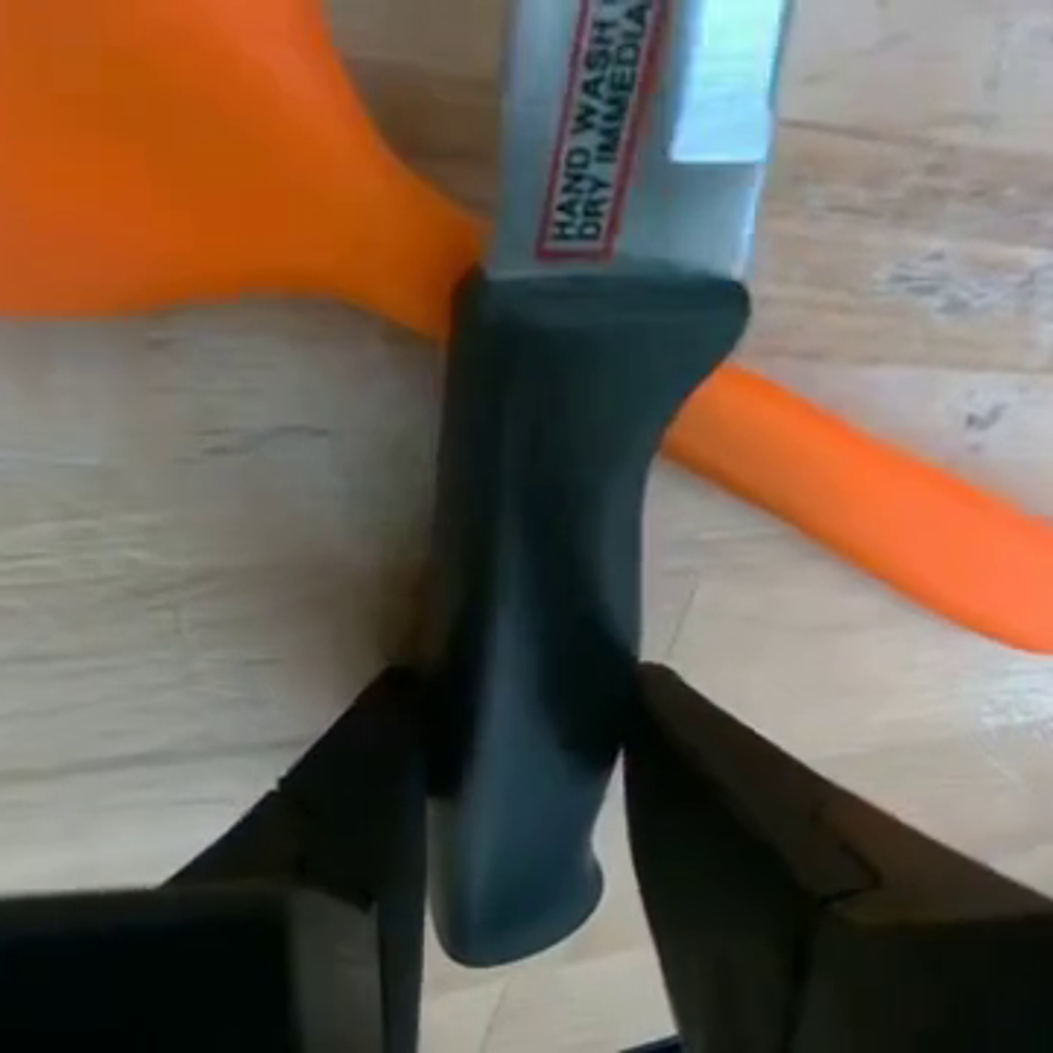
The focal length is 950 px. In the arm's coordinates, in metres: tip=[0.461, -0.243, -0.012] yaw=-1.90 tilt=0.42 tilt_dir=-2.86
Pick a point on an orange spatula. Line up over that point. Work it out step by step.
Orange spatula: at (138, 176)
Going straight down, the gripper lands at: (522, 700)
Offset right in the picture ≈ -0.030 m
Offset up in the picture ≈ 0.063 m
Picture right, in the arm's axes = (cos(yaw), sin(yaw)) = (cos(-1.90), sin(-1.90)) = (-0.323, -0.946)
Picture up, in the arm's axes = (-sin(yaw), cos(yaw)) = (0.946, -0.323)
Move = offset right × picture right + offset up × picture up = -0.030 × (-0.323, -0.946) + 0.063 × (0.946, -0.323) = (0.069, 0.008) m
New position = tip + move = (0.461, -0.243) + (0.069, 0.008) = (0.530, -0.235) m
Length of the move = √(0.069² + 0.008²) = 0.069 m
Lined up already (within 0.02 m)? 0.069 ≥ 0.02, so no
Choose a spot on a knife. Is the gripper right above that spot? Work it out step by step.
Knife: at (545, 557)
Going straight down, the gripper lands at: (522, 700)
Offset right in the picture ≈ -0.001 m
Offset up in the picture ≈ 0.029 m
Picture right, in the arm's axes = (cos(yaw), sin(yaw)) = (cos(-1.90), sin(-1.90)) = (-0.323, -0.946)
Picture up, in the arm's axes = (-sin(yaw), cos(yaw)) = (0.946, -0.323)
Move = offset right × picture right + offset up × picture up = -0.001 × (-0.323, -0.946) + 0.029 × (0.946, -0.323) = (0.028, -0.008) m
New position = tip + move = (0.461, -0.243) + (0.028, -0.008) = (0.489, -0.251) m
Length of the move = √(0.028² + (-0.008)²) = 0.029 m
Lined up (within 0.02 m)? 0.029 ≥ 0.02, so no
